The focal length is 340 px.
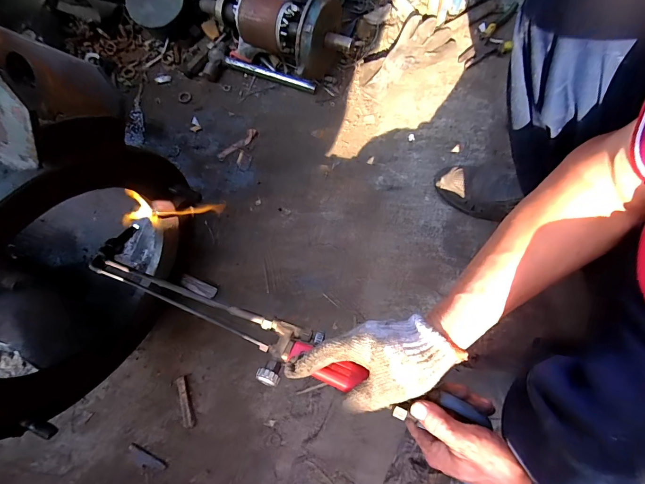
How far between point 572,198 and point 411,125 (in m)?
0.464

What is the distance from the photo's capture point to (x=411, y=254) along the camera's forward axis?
65.5 centimetres

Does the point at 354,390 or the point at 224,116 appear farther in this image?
the point at 224,116

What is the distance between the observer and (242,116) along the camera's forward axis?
0.769 metres

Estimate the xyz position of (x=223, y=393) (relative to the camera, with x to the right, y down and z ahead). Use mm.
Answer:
(-178, 274, 616)

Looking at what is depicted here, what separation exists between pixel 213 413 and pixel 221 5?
82.1 cm

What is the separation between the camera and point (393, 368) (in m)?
0.332

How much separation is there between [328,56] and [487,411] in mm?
749

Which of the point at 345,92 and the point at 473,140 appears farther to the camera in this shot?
the point at 345,92

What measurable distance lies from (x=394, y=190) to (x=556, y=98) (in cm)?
37.4

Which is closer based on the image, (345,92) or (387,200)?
(387,200)

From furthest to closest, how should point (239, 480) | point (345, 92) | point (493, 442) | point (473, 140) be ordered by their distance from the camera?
point (345, 92) > point (473, 140) > point (239, 480) > point (493, 442)

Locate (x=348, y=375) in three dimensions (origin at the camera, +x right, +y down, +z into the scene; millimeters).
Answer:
(28, 148, 378)

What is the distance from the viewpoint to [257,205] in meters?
0.709

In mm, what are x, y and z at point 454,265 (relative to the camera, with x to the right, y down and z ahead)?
(247, 45, 640)

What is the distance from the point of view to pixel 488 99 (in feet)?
2.425

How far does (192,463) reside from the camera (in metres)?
0.591

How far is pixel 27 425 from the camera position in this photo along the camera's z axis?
1.360ft

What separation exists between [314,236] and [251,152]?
23.4 centimetres

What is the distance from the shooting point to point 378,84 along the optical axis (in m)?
0.742

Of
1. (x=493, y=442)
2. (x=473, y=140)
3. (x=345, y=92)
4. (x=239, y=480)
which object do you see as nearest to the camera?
(x=493, y=442)

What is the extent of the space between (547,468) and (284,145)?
0.672 m

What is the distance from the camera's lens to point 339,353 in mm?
354
